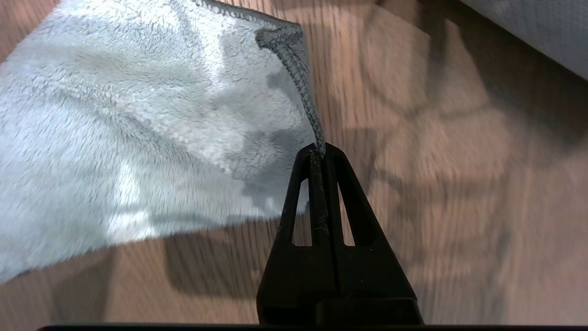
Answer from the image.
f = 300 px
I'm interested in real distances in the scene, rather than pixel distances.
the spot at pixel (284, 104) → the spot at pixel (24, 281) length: 237 mm
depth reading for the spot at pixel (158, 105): 171 mm
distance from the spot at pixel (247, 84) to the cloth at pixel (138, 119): 65 mm
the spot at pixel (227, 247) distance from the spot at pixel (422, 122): 179 mm
